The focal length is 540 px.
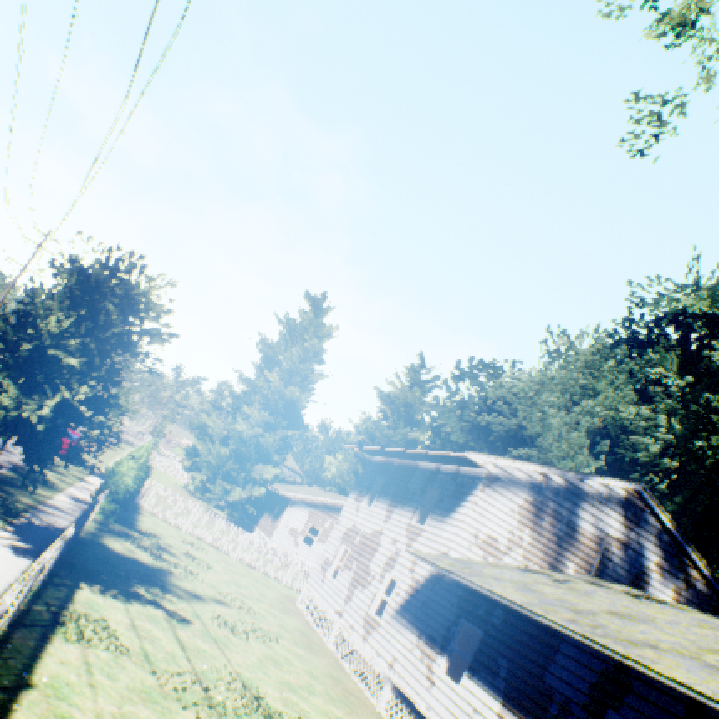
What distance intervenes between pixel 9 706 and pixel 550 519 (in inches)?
644

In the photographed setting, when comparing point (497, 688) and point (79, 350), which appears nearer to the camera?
point (79, 350)

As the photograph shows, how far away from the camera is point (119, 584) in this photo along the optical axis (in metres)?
13.4

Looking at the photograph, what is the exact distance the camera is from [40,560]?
816 cm

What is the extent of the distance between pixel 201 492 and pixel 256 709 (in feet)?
111

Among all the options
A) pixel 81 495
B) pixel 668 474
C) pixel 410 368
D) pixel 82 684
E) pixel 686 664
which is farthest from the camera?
pixel 410 368

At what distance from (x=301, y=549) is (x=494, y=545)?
23.7 meters

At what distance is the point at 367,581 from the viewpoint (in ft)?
67.0

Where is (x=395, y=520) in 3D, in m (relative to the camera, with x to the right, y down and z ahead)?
(1.29, 6.42, 21.21)

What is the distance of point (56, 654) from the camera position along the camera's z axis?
819cm

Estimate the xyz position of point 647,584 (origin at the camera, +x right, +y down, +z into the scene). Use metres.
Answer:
(9.78, 7.83, 19.60)

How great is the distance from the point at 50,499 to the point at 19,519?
175 inches

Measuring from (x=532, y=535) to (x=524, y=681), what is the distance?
21.5 feet

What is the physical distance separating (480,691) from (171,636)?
7.48 metres

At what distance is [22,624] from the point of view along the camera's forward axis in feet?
27.8

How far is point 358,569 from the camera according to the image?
70.6 feet

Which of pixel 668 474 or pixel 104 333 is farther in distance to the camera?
pixel 668 474

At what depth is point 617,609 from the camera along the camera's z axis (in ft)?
43.6

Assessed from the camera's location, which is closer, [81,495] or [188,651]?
[188,651]

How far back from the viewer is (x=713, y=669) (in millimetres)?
9368

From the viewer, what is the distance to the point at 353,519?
81.0 ft

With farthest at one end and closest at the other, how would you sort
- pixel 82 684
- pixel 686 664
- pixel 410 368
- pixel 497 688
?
1. pixel 410 368
2. pixel 497 688
3. pixel 686 664
4. pixel 82 684

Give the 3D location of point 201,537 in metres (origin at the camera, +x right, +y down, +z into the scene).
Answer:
(-8.57, 9.61, 27.50)
